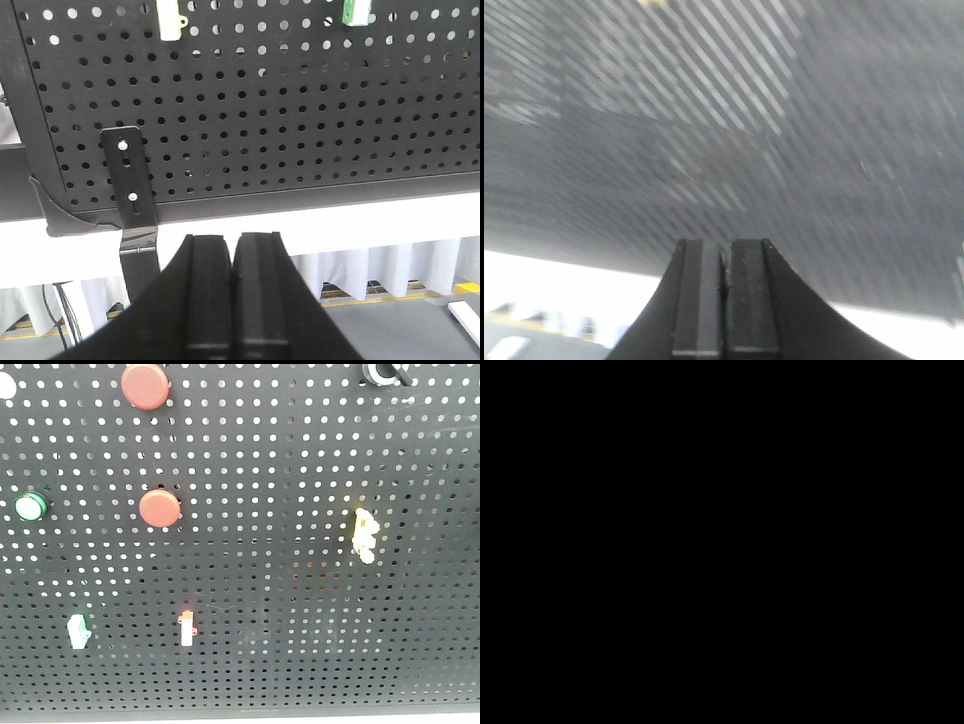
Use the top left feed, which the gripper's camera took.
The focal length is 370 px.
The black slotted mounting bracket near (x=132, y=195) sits 31 cm from the camera.
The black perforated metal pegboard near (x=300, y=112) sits 30 cm from the camera.
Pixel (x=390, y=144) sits 32 cm from the camera.
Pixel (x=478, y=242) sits 130 cm from the camera.
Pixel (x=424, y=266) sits 132 cm from the camera.
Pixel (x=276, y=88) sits 29 cm from the camera.
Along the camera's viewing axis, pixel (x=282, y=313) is 8 cm out.
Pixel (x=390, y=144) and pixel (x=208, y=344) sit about 29 cm from each other.
